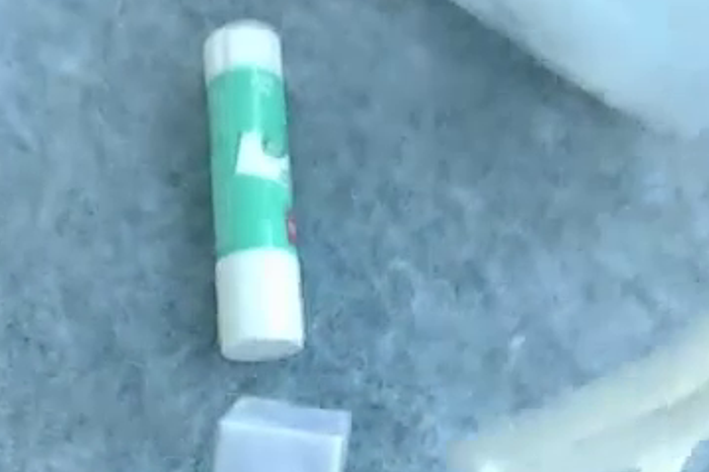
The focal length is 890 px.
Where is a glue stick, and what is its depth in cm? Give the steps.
Position in the image: (255, 232)
Edges: (245, 22), (262, 359)
Size in pixels = √((262 - 245)² + (359 - 22)²) = 337 px
Real size ≈ 8.5 cm
Depth = focal length · real size / size in pixels = 890 · 8.5 / 337 = 22.4 cm
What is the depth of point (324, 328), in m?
0.221
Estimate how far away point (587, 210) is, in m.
0.226
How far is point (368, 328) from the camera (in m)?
0.221
